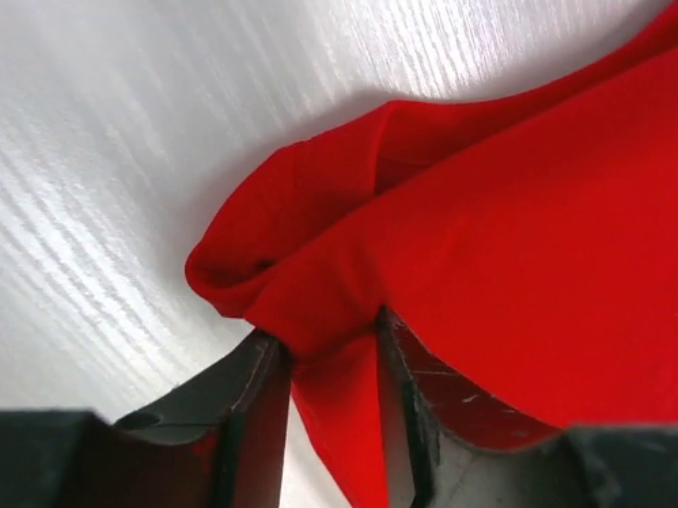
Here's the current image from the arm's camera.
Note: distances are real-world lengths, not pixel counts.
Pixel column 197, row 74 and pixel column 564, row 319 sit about 14 centimetres from each other.
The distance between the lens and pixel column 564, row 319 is 18 centimetres.
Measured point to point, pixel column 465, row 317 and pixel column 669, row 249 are 8 centimetres apart.
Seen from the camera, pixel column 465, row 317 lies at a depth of 17 centimetres.
